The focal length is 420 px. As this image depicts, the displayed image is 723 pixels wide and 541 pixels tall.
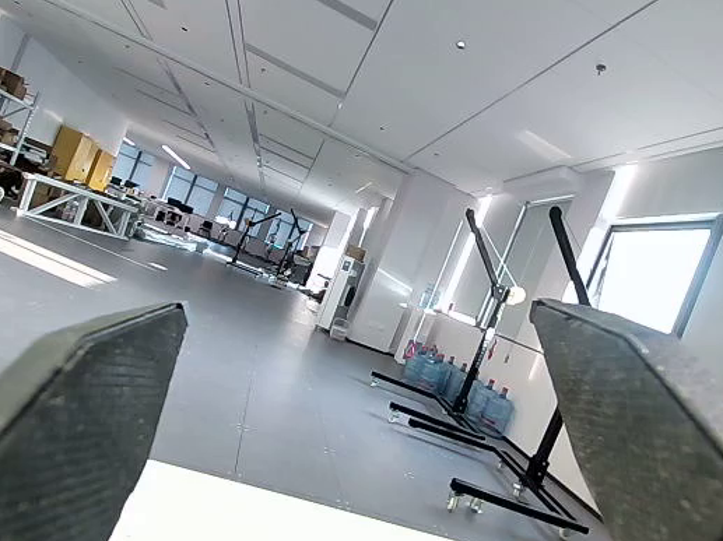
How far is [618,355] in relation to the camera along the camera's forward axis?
68 mm

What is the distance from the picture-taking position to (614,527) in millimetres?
67

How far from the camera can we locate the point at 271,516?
0.356 metres

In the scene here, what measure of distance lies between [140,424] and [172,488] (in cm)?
32.5

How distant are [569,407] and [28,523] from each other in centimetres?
8.7

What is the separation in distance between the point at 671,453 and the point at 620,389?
0.012 metres

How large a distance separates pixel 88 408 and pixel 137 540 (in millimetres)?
288

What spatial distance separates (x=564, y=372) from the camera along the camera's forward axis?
0.084 meters

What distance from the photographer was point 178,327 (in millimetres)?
93

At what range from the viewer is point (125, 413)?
0.072 meters

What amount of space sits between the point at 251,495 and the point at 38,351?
0.373 metres

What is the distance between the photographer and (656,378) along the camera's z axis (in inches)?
2.38

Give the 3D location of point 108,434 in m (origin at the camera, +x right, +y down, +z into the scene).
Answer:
(-0.041, 0.026, 0.067)

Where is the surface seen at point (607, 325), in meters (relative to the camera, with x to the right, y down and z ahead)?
(0.042, 0.009, 0.073)

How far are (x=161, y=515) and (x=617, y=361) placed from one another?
34.7cm

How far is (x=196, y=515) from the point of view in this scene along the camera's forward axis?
32.1cm

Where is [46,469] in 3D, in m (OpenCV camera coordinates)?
(-0.040, 0.025, 0.053)

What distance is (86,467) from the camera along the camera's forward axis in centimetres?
6.0
